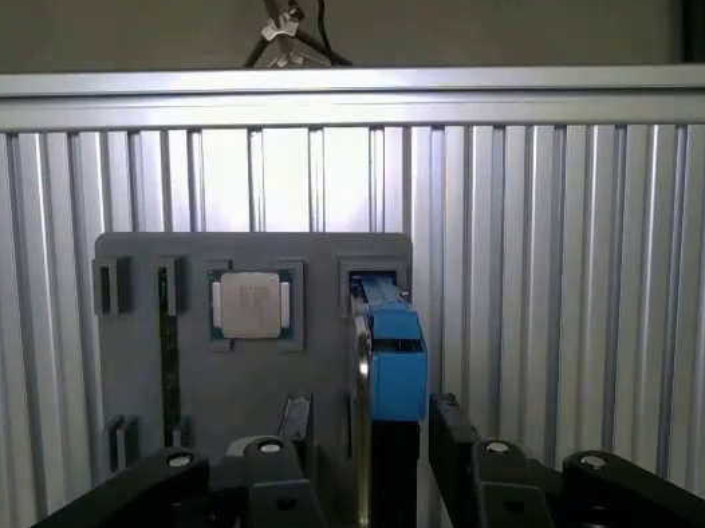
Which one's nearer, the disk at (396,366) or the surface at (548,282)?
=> disk at (396,366)
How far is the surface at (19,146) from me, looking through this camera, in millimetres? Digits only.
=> 334
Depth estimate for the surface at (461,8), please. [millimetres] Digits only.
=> 1056
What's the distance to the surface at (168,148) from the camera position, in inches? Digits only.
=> 13.4
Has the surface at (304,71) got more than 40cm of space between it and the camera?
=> no
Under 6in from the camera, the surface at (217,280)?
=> no
